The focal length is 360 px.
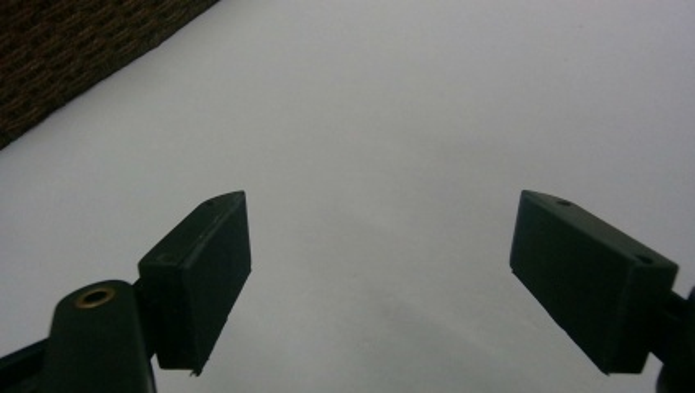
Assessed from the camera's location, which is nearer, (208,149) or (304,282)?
(304,282)

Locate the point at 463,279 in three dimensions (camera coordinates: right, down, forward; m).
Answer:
(0.056, 0.040, 0.172)

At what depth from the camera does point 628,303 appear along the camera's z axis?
65 mm

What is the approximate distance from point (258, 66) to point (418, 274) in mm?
222

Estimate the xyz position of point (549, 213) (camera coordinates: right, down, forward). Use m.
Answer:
(0.048, 0.004, 0.084)

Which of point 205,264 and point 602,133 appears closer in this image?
point 205,264

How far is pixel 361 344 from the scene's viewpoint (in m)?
0.16

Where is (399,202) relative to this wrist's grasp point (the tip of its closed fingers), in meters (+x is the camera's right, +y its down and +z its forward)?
(0.021, -0.003, 0.090)

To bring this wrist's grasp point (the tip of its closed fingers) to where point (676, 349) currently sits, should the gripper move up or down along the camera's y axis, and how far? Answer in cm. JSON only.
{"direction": "down", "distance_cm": 2.1}

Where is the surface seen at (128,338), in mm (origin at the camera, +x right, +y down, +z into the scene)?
(-34, 22, 55)

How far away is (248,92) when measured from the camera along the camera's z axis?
282 millimetres

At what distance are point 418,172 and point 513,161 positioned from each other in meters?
0.05

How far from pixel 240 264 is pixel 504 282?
0.13m

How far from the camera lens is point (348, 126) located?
0.24 metres

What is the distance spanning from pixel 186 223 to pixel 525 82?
23.1 centimetres

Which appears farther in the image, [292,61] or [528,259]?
[292,61]

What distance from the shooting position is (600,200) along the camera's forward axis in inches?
7.09

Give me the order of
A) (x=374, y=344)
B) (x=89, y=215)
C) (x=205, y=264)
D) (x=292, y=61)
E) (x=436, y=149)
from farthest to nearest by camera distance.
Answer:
(x=292, y=61)
(x=89, y=215)
(x=436, y=149)
(x=374, y=344)
(x=205, y=264)

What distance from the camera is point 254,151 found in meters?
0.24

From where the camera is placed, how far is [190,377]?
0.17 m

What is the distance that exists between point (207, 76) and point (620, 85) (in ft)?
0.99

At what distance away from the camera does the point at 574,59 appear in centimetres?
23.7

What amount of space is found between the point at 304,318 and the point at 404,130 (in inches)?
5.13

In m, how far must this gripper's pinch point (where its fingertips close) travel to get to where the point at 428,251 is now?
0.08

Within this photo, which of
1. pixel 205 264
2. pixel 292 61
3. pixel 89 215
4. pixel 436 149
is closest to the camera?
pixel 205 264

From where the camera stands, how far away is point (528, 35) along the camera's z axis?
25.8cm

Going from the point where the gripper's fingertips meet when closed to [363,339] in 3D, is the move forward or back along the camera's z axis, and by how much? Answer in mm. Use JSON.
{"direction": "forward", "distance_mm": 53}
